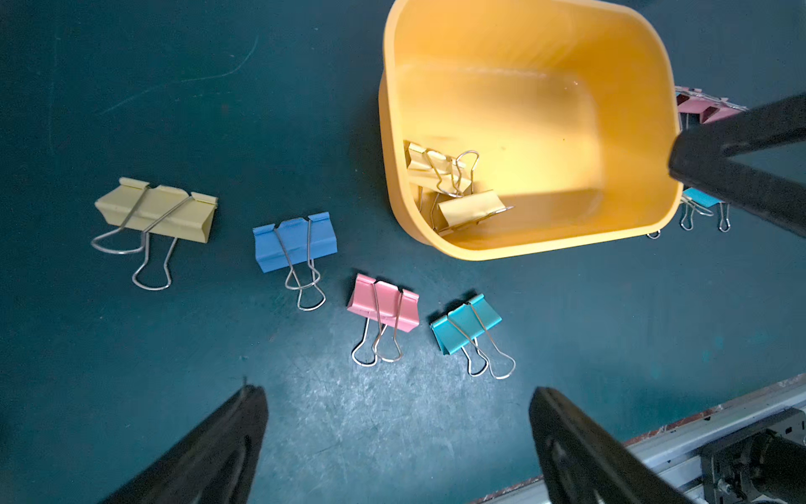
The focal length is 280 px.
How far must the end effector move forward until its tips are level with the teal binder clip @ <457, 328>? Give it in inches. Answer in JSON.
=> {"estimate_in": 4.3}
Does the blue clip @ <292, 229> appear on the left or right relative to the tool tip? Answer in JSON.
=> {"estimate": "left"}
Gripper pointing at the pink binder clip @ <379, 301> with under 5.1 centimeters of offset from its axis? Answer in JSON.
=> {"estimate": true}
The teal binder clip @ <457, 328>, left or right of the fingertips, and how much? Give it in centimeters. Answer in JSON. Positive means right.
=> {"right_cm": 4.7}
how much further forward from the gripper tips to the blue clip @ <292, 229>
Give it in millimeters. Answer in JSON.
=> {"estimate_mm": 113}
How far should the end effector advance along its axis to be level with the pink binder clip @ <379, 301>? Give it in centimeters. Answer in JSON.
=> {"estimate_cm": 10.2}
